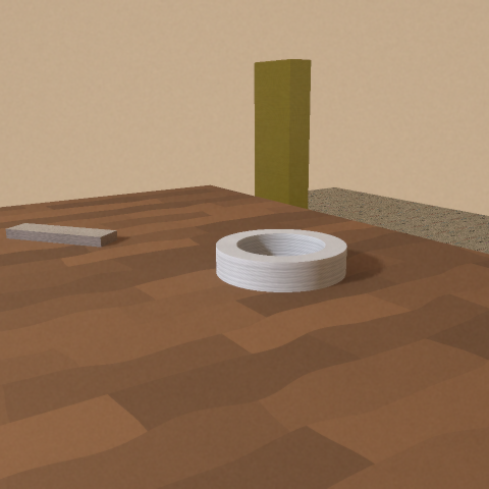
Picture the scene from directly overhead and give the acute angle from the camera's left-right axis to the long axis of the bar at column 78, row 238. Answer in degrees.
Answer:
20°
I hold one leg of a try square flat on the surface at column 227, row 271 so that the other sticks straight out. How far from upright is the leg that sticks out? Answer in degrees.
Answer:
90°
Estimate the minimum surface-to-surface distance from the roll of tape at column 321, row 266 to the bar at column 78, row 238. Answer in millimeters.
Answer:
140 mm
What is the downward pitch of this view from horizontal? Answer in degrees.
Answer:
15°
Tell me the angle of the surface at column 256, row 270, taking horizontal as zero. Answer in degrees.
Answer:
90°
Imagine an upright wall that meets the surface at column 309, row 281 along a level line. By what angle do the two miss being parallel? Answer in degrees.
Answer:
0°
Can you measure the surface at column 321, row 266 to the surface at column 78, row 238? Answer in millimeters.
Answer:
269 mm
